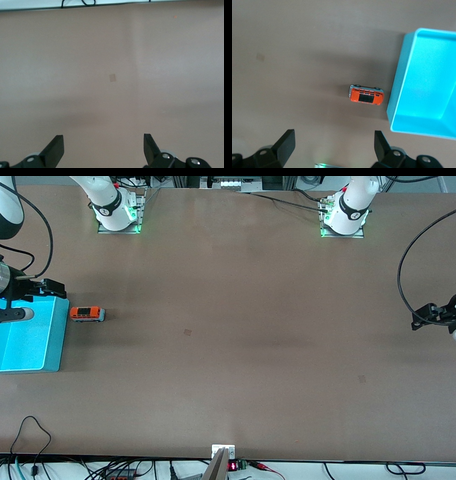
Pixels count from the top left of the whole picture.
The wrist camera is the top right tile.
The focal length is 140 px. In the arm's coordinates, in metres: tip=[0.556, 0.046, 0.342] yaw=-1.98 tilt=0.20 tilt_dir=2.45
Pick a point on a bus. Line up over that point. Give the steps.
Bus: pixel (366, 95)
Going straight down, the gripper lands at: (346, 72)
Error right in the picture ≈ 0.071 m
Error up in the picture ≈ -0.065 m
Picture right, in the arm's axes = (cos(yaw), sin(yaw)) = (cos(-1.98), sin(-1.98)) = (-0.398, -0.917)
Picture up, in the arm's axes = (-sin(yaw), cos(yaw)) = (0.917, -0.398)
Move = error right × picture right + error up × picture up = 0.071 × (-0.398, -0.917) + (-0.065) × (0.917, -0.398) = (-0.088, -0.039) m
New position = tip + move = (0.556, 0.046) + (-0.088, -0.039) = (0.468, 0.007) m
Length of the move = √((-0.088)² + (-0.039)²) = 0.096 m
Lined up already (within 0.02 m)? 0.096 ≥ 0.02, so no
